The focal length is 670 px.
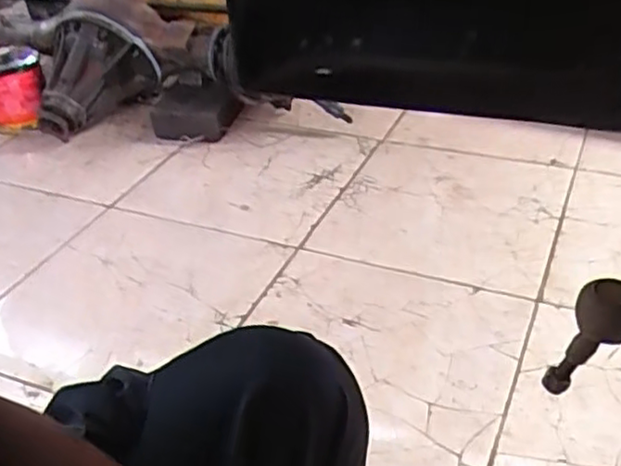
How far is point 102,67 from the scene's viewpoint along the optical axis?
1.388 metres

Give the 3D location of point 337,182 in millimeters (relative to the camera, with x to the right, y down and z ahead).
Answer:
(52, -95, 1249)

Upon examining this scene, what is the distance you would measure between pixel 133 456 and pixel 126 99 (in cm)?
131.3

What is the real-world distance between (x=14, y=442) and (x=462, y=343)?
0.695 meters

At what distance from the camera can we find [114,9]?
56.90 inches

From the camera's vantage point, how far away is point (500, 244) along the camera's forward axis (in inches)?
42.93

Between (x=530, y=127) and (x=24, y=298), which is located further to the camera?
(x=530, y=127)

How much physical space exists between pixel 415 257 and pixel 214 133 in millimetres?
544

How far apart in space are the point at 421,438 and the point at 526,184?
1.903 feet

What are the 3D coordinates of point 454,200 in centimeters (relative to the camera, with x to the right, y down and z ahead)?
(26.0, -5.8, 119.0)

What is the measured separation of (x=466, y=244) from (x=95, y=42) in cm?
84.6

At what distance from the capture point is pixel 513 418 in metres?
0.813

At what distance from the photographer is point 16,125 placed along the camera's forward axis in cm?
147.2

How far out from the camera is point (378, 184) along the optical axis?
1234mm

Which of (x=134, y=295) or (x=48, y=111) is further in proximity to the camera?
(x=48, y=111)

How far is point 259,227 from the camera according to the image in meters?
1.158

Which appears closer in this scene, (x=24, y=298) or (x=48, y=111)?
(x=24, y=298)

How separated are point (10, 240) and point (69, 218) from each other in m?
0.104

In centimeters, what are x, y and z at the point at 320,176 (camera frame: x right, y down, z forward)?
(1.9, -10.7, 126.6)

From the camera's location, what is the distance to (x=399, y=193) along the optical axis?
47.85 inches

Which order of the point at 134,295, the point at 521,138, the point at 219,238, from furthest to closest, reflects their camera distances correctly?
1. the point at 521,138
2. the point at 219,238
3. the point at 134,295

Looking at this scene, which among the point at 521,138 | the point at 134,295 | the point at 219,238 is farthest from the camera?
the point at 521,138

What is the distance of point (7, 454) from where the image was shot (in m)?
0.316
